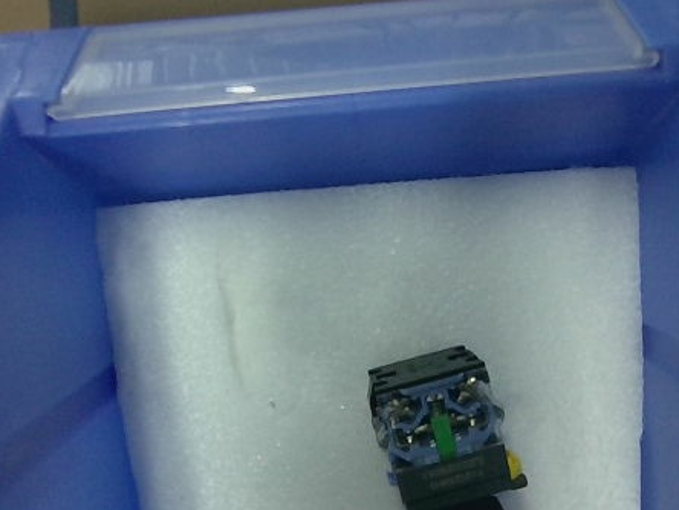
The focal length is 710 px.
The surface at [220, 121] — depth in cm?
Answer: Depth: 19.1 cm.
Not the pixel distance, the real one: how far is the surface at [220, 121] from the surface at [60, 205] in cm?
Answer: About 5.6 cm, straight-line.
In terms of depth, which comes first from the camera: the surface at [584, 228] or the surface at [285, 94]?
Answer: The surface at [285, 94] is in front.
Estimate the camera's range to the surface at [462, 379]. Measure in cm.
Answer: The surface at [462, 379] sits about 20.0 cm away.
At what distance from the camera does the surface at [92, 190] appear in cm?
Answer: Around 22.2 cm.
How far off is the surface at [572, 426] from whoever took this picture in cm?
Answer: The surface at [572, 426] sits about 23.1 cm away.
